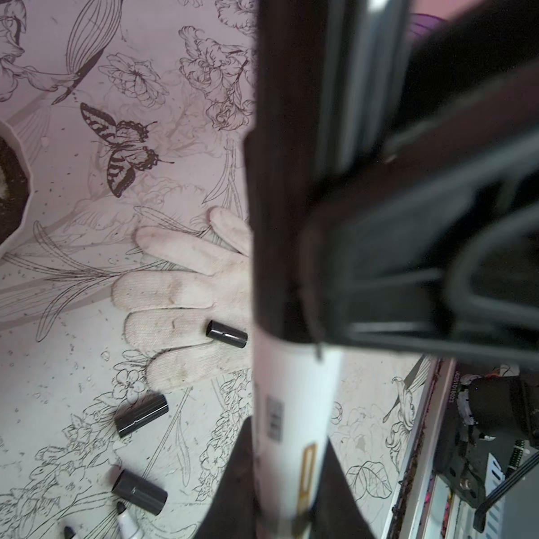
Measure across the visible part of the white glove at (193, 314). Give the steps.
Physical span ~ 12.3 cm
Edges: (171, 230), (211, 377)
Span in the image = sqrt((211 - 171)**2 + (377 - 230)**2) = 152 px
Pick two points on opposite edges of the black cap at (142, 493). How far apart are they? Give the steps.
Physical span ~ 3.5 cm
Edges: (116, 480), (164, 505)
Span in the image = sqrt((164 - 116)**2 + (505 - 480)**2) = 54 px
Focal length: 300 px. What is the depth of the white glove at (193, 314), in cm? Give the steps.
Distance = focal length * physical span / span in the image = 300 * 12.3 / 152 = 24.3 cm
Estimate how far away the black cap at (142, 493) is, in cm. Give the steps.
Distance = focal length * physical span / span in the image = 300 * 3.5 / 54 = 19.4 cm
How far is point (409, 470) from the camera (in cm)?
32.1
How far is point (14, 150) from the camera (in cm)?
22.8
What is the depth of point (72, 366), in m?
0.211
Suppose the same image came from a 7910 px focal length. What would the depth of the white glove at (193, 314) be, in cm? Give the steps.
Distance = focal length * physical span / span in the image = 7910 * 12.3 / 152 = 640.1 cm
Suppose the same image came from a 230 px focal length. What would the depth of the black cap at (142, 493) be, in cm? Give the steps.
Distance = focal length * physical span / span in the image = 230 * 3.5 / 54 = 14.9 cm
